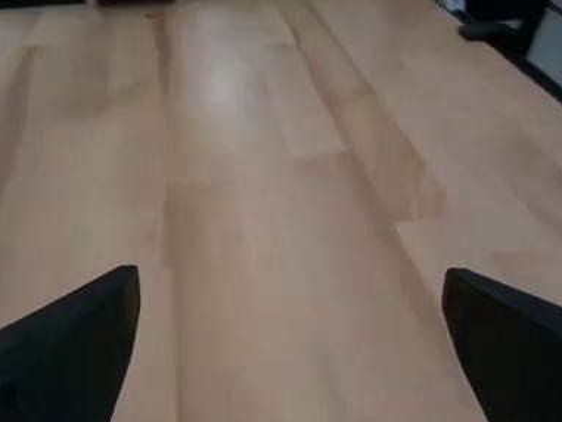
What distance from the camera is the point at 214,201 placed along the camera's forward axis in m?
0.316

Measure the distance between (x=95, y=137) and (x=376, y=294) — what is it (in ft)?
0.802

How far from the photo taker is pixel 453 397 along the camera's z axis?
0.733ft

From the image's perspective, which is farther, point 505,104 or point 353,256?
point 505,104

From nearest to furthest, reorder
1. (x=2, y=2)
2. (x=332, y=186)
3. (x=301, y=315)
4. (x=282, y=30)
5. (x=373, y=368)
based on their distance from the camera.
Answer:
(x=373, y=368) < (x=301, y=315) < (x=332, y=186) < (x=282, y=30) < (x=2, y=2)

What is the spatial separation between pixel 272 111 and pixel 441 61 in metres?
0.191

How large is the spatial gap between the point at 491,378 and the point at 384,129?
308 millimetres

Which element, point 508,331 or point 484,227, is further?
point 484,227

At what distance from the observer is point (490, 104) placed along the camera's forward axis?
41.6 centimetres

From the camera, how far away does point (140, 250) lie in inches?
11.15

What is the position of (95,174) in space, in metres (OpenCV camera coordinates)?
(-0.132, -0.026, 0.334)

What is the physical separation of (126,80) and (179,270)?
0.240 metres

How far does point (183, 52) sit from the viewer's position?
0.479 metres

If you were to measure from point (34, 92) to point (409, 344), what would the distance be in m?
0.376

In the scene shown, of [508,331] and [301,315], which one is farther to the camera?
[301,315]

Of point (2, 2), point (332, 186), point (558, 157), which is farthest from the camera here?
point (2, 2)

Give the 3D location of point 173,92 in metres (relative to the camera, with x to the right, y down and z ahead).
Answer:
(-0.096, -0.106, 0.421)

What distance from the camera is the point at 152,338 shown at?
0.240 meters

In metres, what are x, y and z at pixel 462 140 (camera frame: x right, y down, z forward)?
(0.140, -0.054, 0.376)

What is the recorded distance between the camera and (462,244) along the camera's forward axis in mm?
295

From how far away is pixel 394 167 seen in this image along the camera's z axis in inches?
13.73

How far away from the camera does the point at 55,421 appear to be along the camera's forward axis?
0.207 feet

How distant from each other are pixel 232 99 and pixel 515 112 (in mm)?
240
